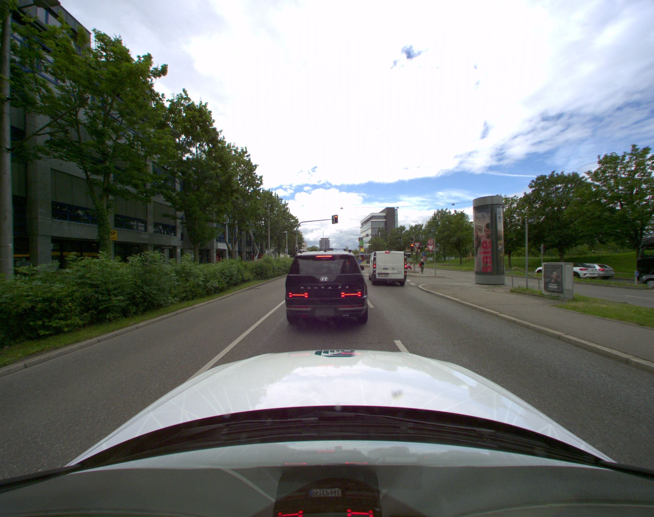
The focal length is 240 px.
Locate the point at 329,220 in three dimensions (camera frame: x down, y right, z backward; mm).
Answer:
(-4248, -284, -28368)

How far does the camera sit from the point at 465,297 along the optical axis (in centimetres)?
861

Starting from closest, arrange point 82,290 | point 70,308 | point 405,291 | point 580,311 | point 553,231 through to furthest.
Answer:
point 70,308
point 82,290
point 580,311
point 405,291
point 553,231

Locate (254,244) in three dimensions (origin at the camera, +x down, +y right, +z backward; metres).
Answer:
(-2.23, -13.46, -42.88)

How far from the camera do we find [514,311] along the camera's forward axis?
634 centimetres

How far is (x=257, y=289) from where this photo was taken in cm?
1376

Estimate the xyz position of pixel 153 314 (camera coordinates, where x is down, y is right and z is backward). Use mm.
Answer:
(1641, -5114, -7030)

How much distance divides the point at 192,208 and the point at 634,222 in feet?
118

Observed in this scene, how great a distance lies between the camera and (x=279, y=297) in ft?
33.1

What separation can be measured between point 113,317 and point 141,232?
16823 mm

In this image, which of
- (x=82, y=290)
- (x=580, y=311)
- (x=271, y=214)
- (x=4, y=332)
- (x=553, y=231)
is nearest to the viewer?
(x=4, y=332)

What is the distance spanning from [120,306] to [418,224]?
6031cm

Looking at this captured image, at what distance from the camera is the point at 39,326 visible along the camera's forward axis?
16.0ft

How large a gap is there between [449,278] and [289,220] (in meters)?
34.9

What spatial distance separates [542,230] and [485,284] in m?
30.4

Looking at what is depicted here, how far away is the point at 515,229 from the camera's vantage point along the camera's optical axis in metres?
33.4

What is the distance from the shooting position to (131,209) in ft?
61.8

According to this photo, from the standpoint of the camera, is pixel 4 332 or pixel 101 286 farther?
pixel 101 286

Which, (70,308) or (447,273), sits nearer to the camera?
(70,308)

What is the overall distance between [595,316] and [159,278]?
11.8 meters

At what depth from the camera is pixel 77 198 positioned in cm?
1485

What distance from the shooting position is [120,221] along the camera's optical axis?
1794 centimetres

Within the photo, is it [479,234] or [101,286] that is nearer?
[101,286]
